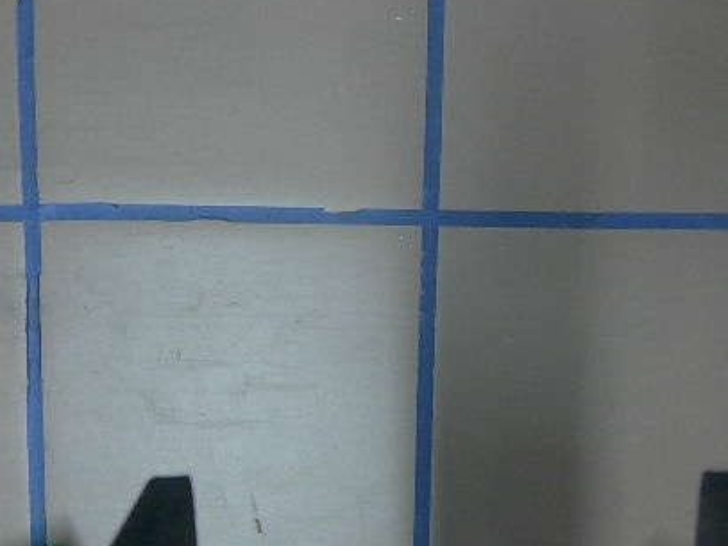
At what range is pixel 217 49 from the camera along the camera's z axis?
49.6 centimetres

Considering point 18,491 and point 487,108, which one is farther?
point 18,491

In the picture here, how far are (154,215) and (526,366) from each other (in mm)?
242

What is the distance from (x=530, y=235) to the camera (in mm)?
500

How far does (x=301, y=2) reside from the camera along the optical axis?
1.612ft

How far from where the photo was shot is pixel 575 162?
49.5 cm

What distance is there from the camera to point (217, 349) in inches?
20.19

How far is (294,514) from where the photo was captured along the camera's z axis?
0.521 metres

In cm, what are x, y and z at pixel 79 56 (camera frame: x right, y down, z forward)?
(-16.7, -12.7, 49.8)

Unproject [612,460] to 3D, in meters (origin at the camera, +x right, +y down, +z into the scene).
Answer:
(0.154, 0.116, 0.511)

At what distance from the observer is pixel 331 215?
1.650ft

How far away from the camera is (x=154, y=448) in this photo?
0.520 m

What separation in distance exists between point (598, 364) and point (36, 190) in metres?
0.354

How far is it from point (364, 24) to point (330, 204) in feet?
0.351

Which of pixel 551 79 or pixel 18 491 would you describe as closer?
pixel 551 79

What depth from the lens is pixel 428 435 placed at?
514mm

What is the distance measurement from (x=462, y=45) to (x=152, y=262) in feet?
0.737

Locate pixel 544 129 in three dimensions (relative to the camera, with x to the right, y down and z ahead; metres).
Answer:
(0.107, -0.084, 0.494)

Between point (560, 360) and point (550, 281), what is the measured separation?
49 millimetres

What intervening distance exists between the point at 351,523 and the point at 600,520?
0.155 m
